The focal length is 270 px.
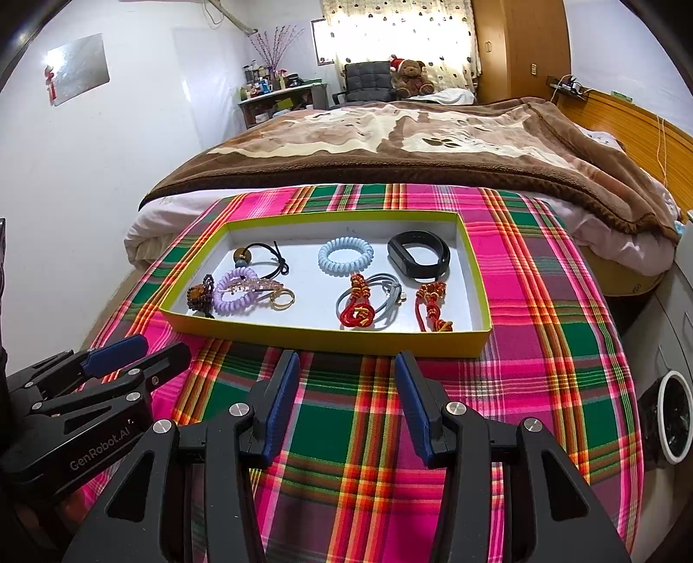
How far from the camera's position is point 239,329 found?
0.624 ft

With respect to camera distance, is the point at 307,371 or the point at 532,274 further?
the point at 532,274

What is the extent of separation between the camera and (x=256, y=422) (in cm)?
7.0

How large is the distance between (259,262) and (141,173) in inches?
60.27

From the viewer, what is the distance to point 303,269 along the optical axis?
0.869 ft

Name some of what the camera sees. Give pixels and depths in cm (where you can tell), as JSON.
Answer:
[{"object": "purple coil tie", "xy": [235, 298]}, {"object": "yellow-rimmed tray", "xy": [329, 335], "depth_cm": 17.3}]

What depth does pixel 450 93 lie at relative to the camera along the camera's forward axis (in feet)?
5.819

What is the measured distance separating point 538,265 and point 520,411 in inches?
6.37

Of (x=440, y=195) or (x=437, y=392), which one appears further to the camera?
(x=440, y=195)

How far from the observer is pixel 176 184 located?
2.038 ft

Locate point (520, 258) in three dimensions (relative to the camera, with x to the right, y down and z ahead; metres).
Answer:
(0.181, -0.025, 0.236)

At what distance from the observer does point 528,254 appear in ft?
0.792

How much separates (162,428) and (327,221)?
25.7 centimetres

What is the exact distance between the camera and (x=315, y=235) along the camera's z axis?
298mm

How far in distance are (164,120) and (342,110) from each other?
3.859ft

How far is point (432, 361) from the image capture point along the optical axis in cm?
17.6

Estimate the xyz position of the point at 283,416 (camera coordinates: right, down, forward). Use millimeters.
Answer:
(-22, 46, 82)

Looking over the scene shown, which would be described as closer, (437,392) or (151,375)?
(437,392)
